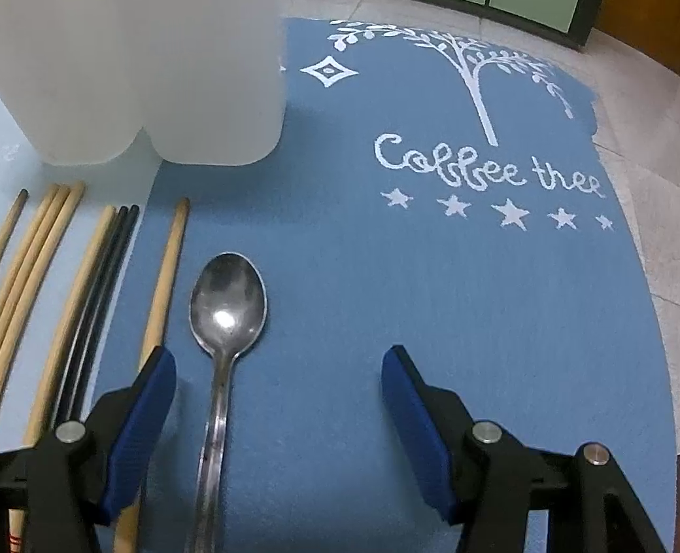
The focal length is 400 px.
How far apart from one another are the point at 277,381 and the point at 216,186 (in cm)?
9.2

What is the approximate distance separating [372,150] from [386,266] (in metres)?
0.06

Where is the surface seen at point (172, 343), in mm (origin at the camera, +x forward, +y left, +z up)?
(135, 60, -25)

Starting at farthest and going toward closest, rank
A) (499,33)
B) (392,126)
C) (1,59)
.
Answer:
(499,33) > (392,126) > (1,59)

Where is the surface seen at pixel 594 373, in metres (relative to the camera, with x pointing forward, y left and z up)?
(0.140, -0.108, -0.041)

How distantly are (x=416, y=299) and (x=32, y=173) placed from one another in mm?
210

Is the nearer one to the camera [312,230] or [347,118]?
[312,230]

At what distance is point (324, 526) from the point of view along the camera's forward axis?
0.360ft

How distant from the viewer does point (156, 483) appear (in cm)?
11.0

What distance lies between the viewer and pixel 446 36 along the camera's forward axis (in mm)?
252

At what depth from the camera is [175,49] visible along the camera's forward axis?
0.12 m

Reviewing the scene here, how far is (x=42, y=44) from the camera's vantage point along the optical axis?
108mm

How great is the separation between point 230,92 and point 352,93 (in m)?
0.09

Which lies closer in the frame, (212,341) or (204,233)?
(212,341)

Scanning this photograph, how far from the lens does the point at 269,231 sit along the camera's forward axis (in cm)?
16.1

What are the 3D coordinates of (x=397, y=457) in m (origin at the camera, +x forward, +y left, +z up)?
(0.122, -0.020, -0.060)

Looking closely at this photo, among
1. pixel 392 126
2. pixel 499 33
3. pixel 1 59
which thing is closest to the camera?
pixel 1 59

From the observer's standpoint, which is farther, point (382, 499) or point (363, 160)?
point (363, 160)

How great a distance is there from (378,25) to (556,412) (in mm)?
266

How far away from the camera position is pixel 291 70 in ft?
0.71

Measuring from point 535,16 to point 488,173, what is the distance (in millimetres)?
1663

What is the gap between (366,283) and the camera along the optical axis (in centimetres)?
15.2

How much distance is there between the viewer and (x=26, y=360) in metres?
0.12
